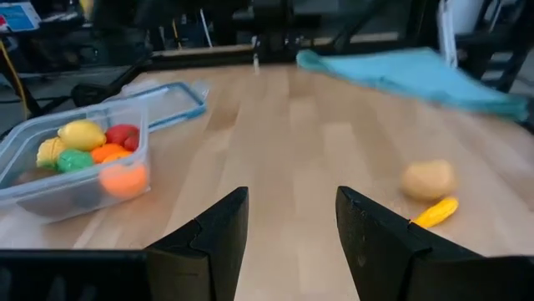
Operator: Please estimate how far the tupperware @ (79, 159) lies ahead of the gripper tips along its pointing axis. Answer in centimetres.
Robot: 19.0 centimetres
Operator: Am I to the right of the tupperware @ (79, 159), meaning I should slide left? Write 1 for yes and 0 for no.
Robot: 1
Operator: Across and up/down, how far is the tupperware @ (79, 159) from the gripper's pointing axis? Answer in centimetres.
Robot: 22.9 centimetres to the left, then 5.6 centimetres down
